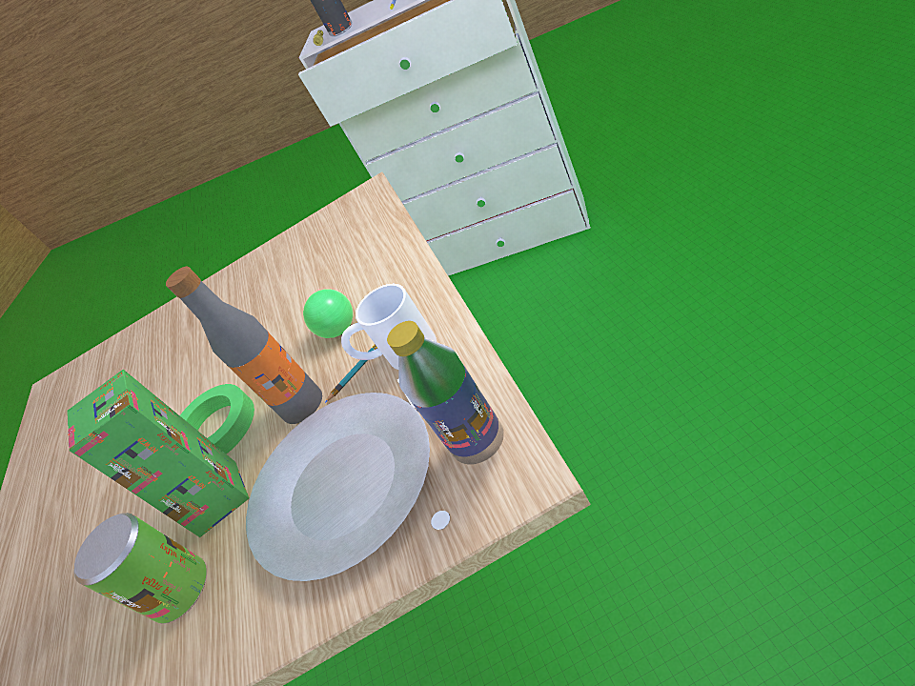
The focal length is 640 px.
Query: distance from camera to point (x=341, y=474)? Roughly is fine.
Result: Its depth is about 70 centimeters.
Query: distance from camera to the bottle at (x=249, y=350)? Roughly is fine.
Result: Its depth is about 71 centimeters.
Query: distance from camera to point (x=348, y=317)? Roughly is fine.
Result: Its depth is about 86 centimeters.
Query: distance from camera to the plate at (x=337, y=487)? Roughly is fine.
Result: Its depth is about 69 centimeters.
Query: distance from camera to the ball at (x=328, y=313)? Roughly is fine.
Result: Its depth is about 84 centimeters.
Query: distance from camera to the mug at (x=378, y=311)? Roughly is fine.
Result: Its depth is about 78 centimeters.
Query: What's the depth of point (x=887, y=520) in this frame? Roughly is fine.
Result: Point (x=887, y=520) sits about 111 centimeters away.
